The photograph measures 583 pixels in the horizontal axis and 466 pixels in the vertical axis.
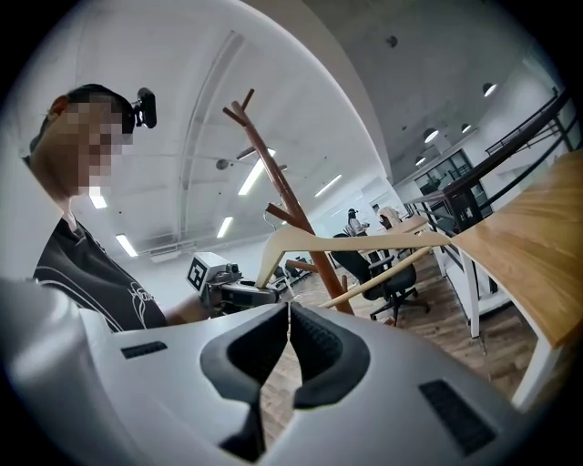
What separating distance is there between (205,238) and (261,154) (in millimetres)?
4890

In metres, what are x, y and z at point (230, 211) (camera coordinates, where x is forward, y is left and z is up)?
(4.386, 2.097, 0.744)

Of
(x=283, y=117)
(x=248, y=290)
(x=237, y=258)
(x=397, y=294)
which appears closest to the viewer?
(x=248, y=290)

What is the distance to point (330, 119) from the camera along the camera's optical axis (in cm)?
251.8

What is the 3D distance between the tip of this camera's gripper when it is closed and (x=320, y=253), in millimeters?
198

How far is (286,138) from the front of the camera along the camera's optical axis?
2.69 meters

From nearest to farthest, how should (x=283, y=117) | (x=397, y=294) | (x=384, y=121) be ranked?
(x=397, y=294), (x=283, y=117), (x=384, y=121)

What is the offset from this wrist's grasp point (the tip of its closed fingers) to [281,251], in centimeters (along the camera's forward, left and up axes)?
(13.4, 1.1, 2.1)

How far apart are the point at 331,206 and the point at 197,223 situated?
4840 millimetres

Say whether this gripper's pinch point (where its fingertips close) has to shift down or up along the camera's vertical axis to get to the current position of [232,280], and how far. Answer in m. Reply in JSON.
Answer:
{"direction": "down", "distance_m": 0.047}

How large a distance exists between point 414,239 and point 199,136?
265.3 cm

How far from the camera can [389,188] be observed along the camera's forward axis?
13.771 ft

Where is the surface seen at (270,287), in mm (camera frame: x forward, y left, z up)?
(253, 42, -104)

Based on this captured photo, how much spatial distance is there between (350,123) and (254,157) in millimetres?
2531

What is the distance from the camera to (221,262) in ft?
0.91

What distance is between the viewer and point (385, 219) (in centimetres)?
273.3

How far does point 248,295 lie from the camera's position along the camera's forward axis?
221mm

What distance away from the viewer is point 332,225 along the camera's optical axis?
497.3 centimetres

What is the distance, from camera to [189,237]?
13.055ft

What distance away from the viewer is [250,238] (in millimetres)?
5279

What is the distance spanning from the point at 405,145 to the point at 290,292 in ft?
23.51

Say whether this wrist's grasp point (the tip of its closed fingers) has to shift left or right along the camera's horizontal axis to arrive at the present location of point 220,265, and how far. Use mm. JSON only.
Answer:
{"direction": "left", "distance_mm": 140}

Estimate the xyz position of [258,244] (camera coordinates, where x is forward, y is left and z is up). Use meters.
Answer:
(5.550, 1.391, -0.447)

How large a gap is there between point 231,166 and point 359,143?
149.68 inches

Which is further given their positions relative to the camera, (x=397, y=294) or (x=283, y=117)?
(x=283, y=117)

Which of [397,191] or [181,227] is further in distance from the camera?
[397,191]

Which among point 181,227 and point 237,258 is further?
point 237,258
